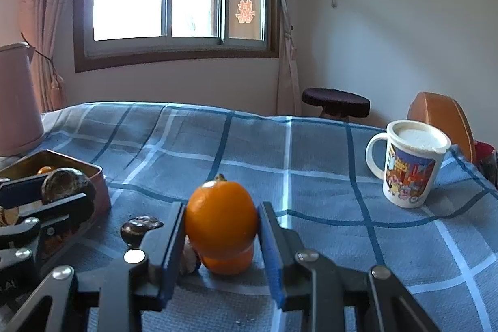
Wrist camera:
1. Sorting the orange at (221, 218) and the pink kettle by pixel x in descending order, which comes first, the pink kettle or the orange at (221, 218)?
the orange
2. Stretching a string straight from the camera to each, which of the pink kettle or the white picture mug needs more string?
the pink kettle
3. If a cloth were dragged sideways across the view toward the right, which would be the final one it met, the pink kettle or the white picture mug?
the white picture mug
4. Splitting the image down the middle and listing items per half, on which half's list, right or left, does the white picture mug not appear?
left
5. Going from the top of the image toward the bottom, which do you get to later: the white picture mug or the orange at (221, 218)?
the orange
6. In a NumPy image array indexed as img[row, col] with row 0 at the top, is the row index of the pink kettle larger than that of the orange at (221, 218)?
no
